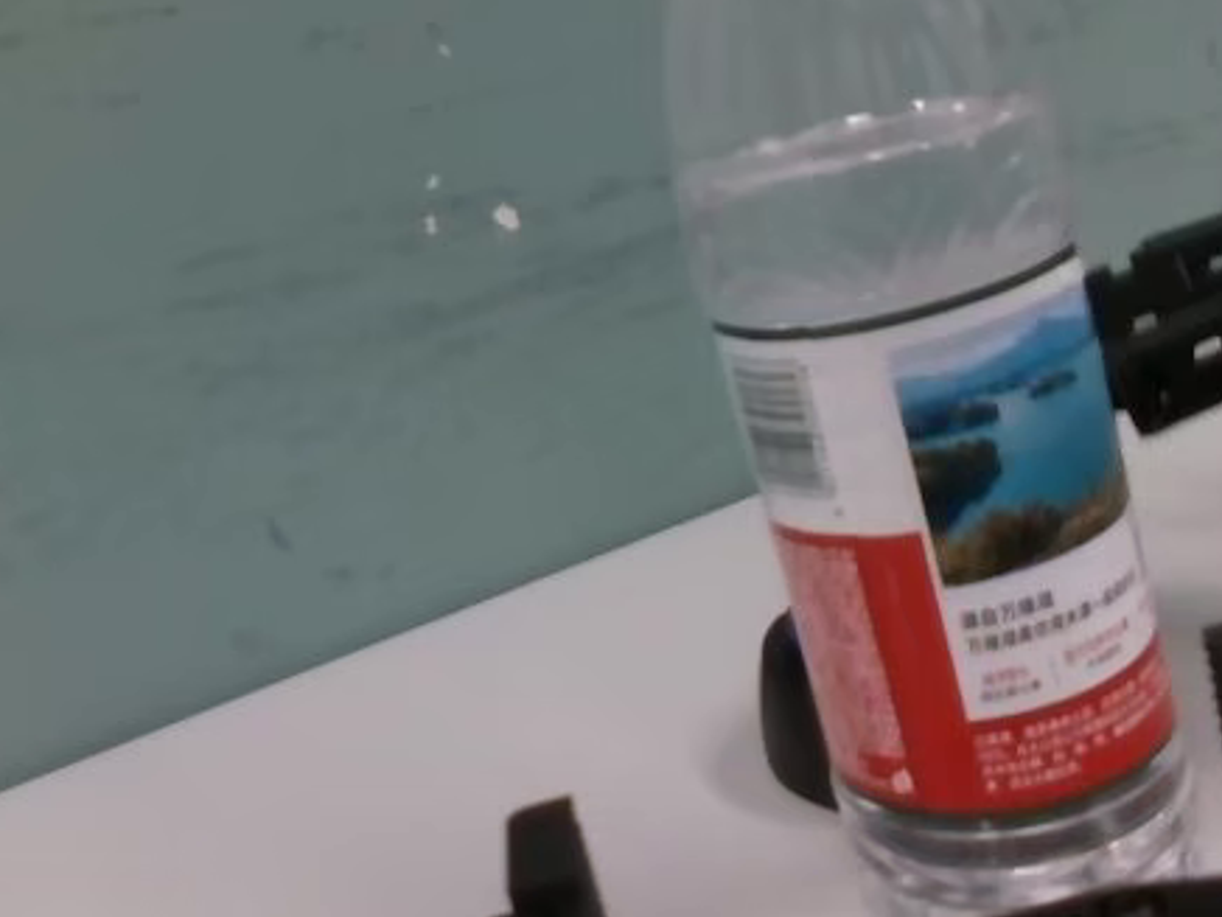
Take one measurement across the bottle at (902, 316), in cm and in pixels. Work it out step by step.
Actual size ≈ 5.9 cm
Edges: (722, 356), (1081, 277)
Size in the image = √((1081 - 722)² + (356 - 277)²) = 368 px
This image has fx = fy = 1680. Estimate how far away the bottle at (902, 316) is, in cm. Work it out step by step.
Distance = focal length · actual size / size in the image = 1680 · 5.9 / 368 = 26.9 cm
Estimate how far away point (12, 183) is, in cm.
50.9
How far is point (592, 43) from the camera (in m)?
0.568
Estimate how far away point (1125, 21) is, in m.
0.642
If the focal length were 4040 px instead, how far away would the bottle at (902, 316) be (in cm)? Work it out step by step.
Distance = focal length · actual size / size in the image = 4040 · 5.9 / 368 = 64.8 cm
